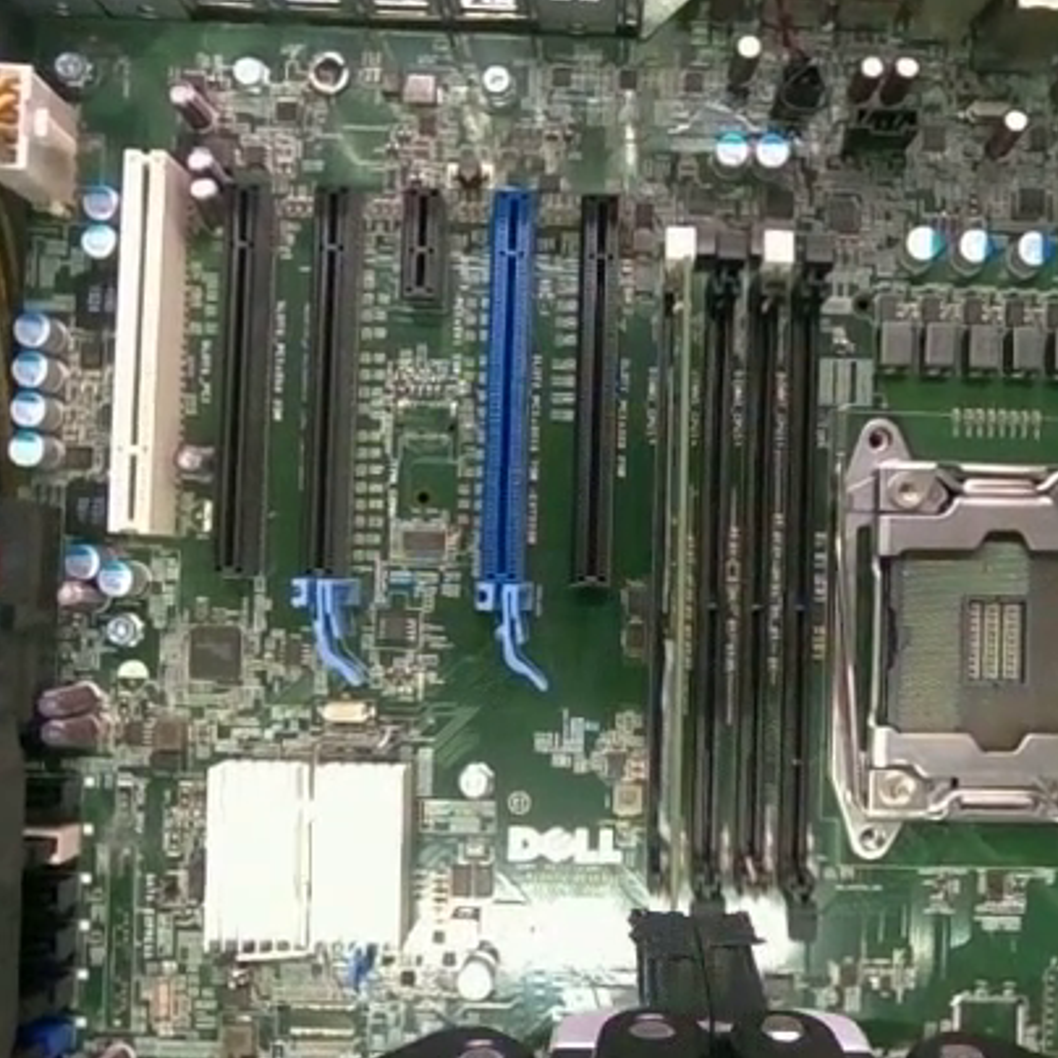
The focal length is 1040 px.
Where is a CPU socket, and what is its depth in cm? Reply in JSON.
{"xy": [999, 682], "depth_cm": 24.4}
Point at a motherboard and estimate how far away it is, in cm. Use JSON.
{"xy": [446, 551], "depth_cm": 24.5}
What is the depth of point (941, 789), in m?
0.242
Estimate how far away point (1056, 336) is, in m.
0.243
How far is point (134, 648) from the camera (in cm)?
24.2
